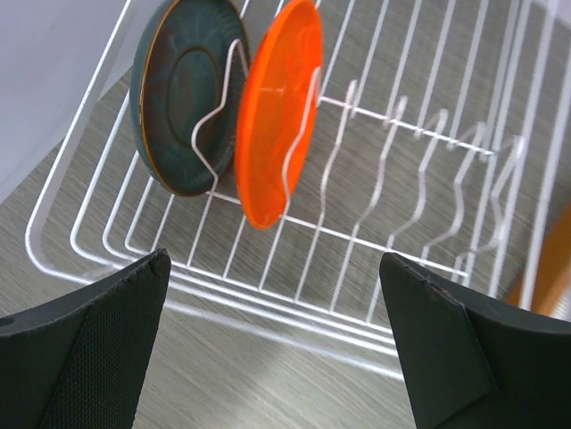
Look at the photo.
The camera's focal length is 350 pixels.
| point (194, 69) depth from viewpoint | 225 mm |
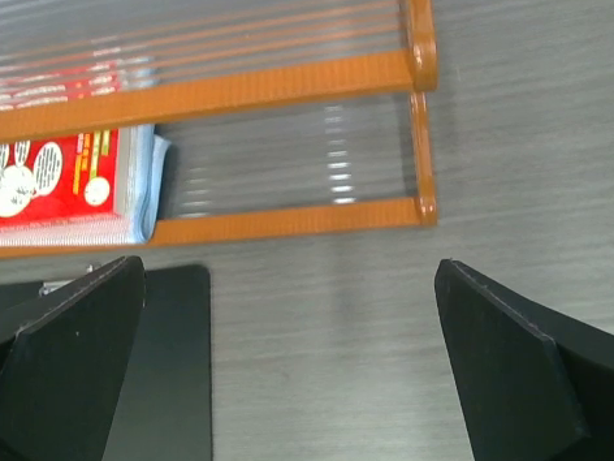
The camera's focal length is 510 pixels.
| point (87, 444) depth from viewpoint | 113 mm |
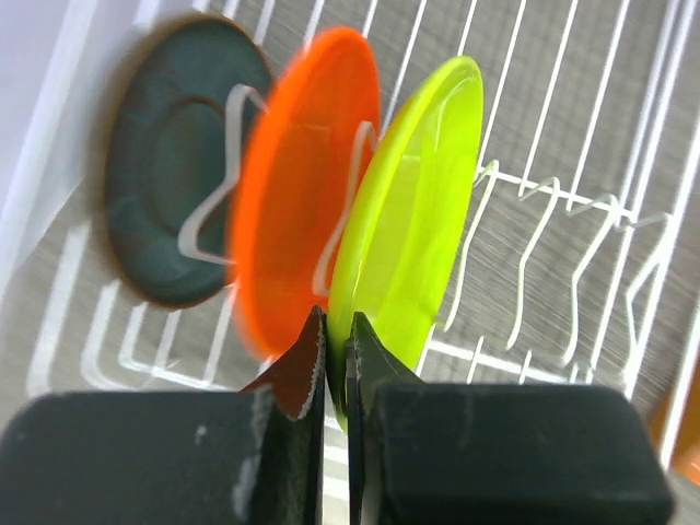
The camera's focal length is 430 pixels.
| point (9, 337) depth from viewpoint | 276 mm |
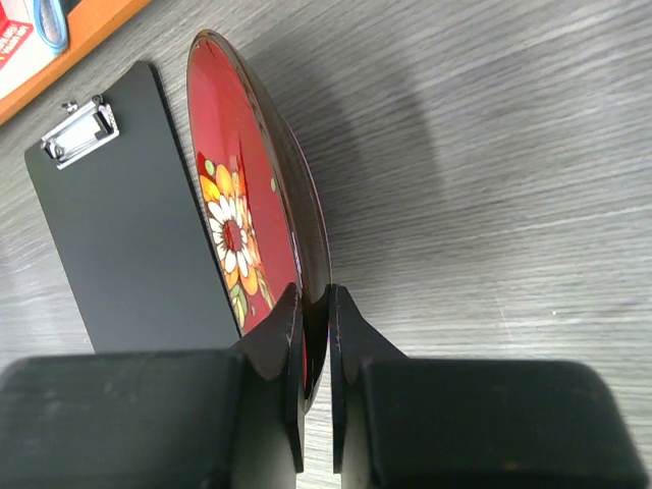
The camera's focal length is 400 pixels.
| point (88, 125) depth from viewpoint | 282 mm |
